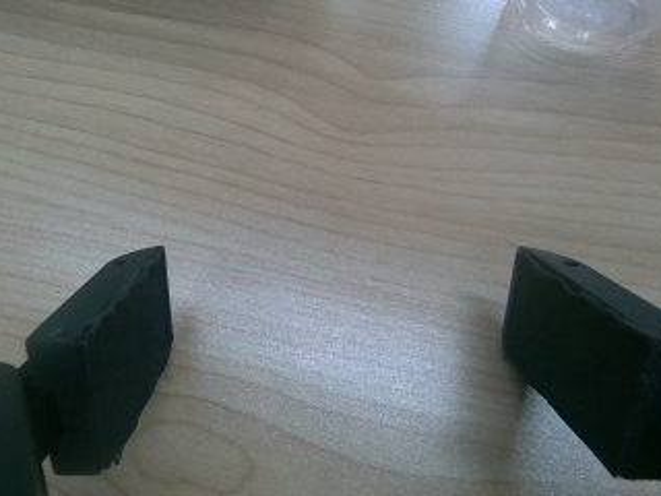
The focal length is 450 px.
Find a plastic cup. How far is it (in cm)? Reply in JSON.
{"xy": [589, 25], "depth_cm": 15.6}
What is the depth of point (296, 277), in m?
0.11
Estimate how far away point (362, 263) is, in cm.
11.3
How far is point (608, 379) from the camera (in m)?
0.07
